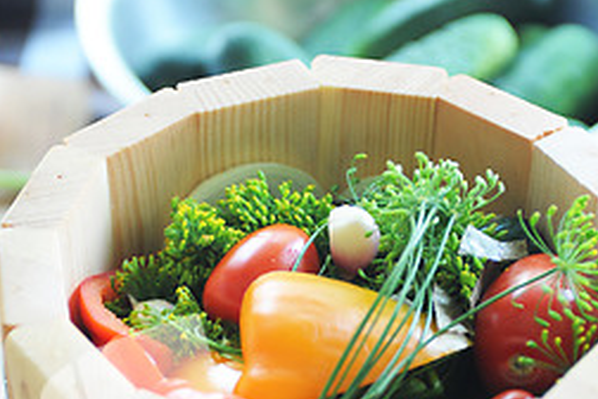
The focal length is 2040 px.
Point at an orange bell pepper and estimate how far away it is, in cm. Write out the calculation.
Position in the image: (319, 338)
Endpoints: (240, 340), (442, 338)
Apparent size = √((442 - 240)² + (340 - 338)²) = 202 px
True size ≈ 6.4 cm
Distance from the camera = focal length · true size / apparent size = 2040 · 6.4 / 202 = 64.6 cm
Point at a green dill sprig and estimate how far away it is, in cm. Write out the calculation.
Position in the image: (212, 238)
Endpoints: (110, 305), (312, 186)
Apparent size = √((312 - 110)² + (305 - 186)²) = 234 px
True size ≈ 8.0 cm
Distance from the camera = focal length · true size / apparent size = 2040 · 8.0 / 234 = 69.7 cm
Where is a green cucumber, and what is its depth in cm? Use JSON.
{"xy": [461, 1], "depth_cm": 101.0}
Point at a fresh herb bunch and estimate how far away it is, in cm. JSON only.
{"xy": [387, 331], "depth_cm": 64.5}
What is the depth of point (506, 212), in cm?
72.5
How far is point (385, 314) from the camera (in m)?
0.658
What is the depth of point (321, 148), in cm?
73.3
